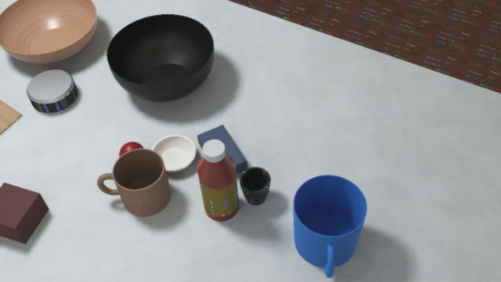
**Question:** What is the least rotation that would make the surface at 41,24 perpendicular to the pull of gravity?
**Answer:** 34 degrees

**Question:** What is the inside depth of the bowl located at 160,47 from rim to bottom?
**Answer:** 80 millimeters

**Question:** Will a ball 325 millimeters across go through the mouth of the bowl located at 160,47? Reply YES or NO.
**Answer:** NO

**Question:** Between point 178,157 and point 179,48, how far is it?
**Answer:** 249 millimeters

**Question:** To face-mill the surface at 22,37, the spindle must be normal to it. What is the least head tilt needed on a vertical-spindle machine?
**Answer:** 35 degrees

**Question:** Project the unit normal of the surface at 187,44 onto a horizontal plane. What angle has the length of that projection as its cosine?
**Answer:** 37 degrees

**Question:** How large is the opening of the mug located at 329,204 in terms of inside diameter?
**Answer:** 97 millimeters

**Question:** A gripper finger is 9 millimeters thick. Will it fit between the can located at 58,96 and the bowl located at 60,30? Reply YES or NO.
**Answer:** YES

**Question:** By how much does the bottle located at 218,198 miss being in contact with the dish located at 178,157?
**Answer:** 60 millimeters

